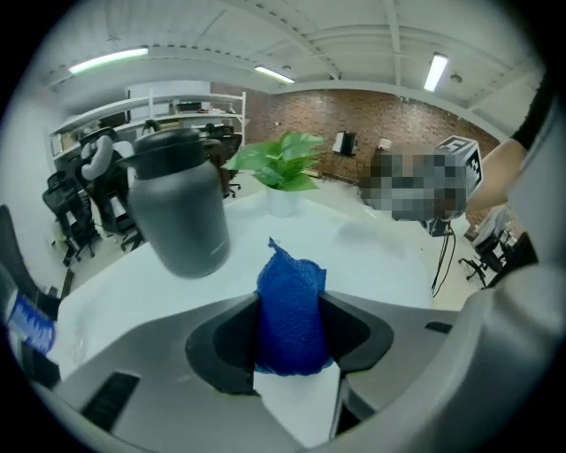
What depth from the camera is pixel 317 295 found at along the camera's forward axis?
0.273ft

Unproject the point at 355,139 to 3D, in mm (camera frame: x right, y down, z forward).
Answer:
(1470, -1772, 2348)

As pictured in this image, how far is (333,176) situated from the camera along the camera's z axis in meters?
3.58

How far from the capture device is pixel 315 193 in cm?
265.8

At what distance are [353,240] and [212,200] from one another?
320 millimetres

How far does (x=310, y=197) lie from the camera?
2.48m

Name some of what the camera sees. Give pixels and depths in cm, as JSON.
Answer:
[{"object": "blue cloth", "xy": [291, 302], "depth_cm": 7.9}]

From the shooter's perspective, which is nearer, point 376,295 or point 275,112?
point 376,295

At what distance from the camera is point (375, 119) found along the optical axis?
2.38 metres

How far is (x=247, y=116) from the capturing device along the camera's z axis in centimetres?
463.4

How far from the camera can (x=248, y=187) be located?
2.55 metres

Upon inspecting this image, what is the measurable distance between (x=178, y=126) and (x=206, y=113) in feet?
2.15

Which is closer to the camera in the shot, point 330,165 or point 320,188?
point 320,188

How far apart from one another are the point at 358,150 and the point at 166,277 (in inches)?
158.80

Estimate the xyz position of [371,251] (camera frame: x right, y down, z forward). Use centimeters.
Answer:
(20.9, 6.8, 28.6)

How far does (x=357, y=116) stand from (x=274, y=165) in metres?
3.93

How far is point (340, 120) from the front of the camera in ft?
9.52

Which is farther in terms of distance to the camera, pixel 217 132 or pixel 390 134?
pixel 390 134
